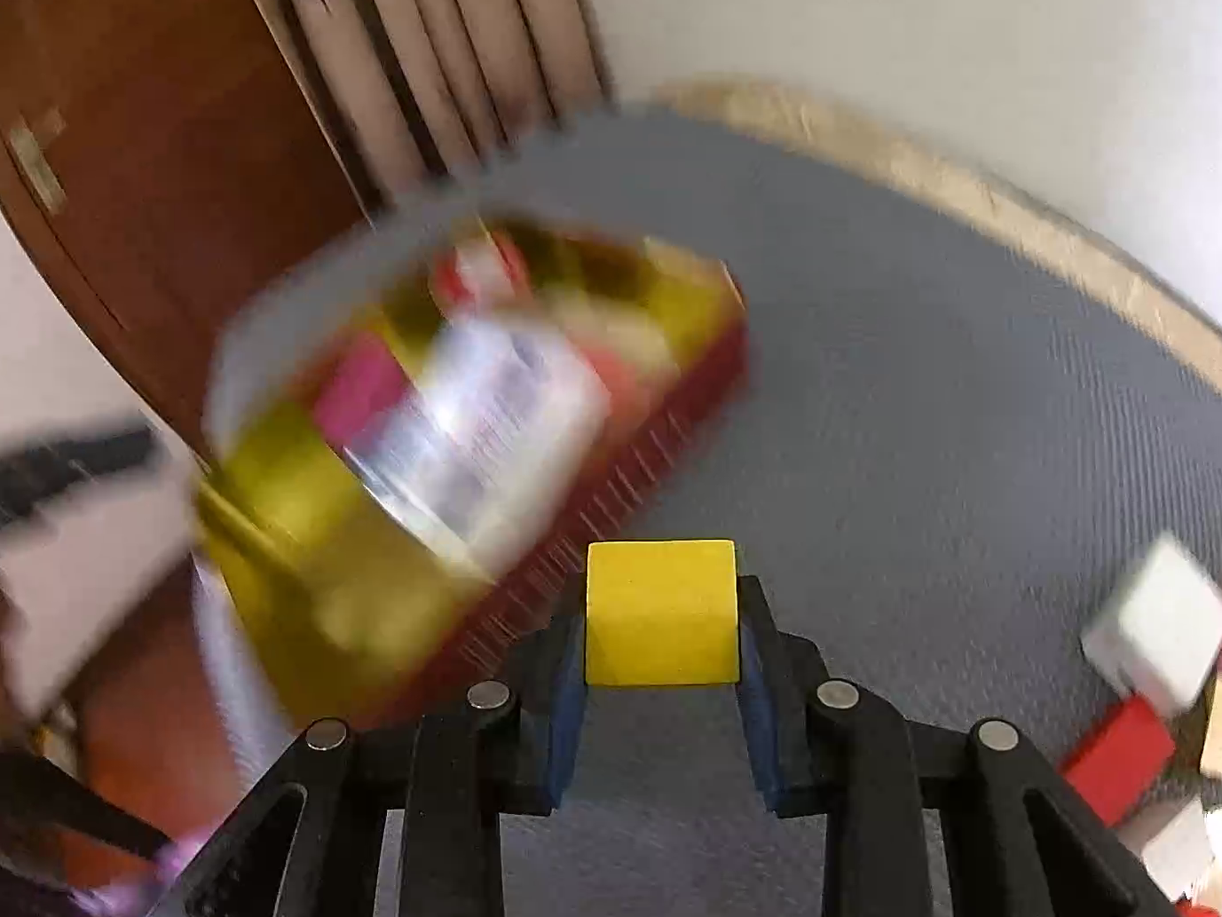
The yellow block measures 0.029 m across.
